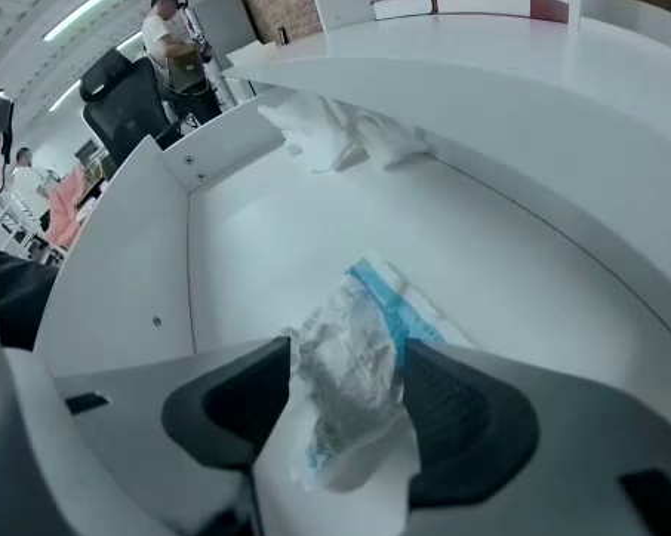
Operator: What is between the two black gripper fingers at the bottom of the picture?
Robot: It is a crumpled white wrapper or piece of paper with a blue stripe.
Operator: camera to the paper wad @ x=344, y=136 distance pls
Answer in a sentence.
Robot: It's about 0.221 m away.
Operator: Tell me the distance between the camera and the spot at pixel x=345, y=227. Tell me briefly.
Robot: 0.186 m from the camera.
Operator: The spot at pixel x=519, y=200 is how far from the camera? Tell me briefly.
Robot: Maybe 0.143 m.
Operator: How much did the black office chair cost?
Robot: The photo doesn't show the chair's price, so I can't tell.
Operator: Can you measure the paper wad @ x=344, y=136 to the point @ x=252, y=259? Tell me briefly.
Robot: Somewhere around 0.165 m.
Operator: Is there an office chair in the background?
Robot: Yes, a black one.
